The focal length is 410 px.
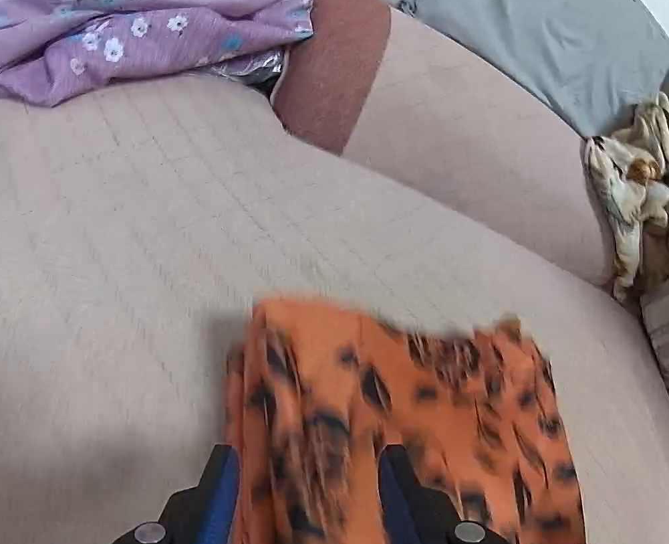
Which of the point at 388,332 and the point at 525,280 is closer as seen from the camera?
the point at 388,332

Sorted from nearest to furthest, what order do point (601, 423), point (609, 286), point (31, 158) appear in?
point (31, 158)
point (601, 423)
point (609, 286)

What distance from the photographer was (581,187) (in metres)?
0.636

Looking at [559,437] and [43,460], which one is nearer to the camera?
[43,460]

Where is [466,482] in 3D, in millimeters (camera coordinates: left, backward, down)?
(-82, -213, 121)

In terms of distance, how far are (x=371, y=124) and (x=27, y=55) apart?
424 mm

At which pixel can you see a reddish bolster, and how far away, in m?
(341,71), 0.493 m

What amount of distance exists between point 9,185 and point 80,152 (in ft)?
0.234

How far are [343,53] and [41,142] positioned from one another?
1.229ft

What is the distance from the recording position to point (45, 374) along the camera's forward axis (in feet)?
0.530

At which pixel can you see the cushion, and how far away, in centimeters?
(7, 292), 17.9 centimeters

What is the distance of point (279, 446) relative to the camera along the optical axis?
163 millimetres

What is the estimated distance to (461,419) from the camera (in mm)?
247

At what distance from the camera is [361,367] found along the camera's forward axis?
225 millimetres

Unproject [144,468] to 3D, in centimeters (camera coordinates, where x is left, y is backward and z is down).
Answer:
(8.7, -15.6, 8.7)

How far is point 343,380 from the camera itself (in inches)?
8.26

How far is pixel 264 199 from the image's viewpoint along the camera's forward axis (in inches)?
13.82

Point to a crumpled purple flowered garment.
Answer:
(120, 4)

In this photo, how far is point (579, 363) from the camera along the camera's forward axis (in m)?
0.450

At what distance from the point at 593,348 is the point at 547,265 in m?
0.170
